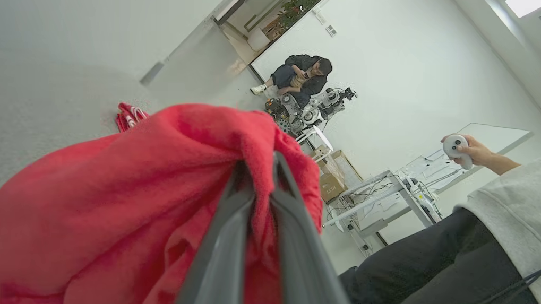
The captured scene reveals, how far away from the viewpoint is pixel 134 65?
1023mm

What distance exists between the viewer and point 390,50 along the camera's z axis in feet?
10.837

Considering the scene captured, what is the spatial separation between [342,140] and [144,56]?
9.250 ft

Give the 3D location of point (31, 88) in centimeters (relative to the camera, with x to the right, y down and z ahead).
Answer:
(-35.8, -9.5, 35.2)

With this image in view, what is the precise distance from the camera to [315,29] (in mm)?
3310

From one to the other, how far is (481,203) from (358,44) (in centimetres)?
313.0

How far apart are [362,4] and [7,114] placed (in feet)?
12.329

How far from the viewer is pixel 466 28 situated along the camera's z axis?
3130mm

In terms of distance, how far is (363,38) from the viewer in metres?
3.298

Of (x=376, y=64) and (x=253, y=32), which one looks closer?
(x=376, y=64)

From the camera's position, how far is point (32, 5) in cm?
55.3

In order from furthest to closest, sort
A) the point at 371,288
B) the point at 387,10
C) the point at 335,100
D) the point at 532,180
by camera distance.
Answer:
the point at 387,10, the point at 335,100, the point at 371,288, the point at 532,180

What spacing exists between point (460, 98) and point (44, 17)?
392.0cm

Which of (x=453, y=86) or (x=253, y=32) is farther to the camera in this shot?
(x=253, y=32)

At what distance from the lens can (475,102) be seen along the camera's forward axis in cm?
319.9

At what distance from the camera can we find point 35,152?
0.996 feet

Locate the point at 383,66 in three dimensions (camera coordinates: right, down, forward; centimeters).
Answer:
(142.8, -108.7, 331.2)
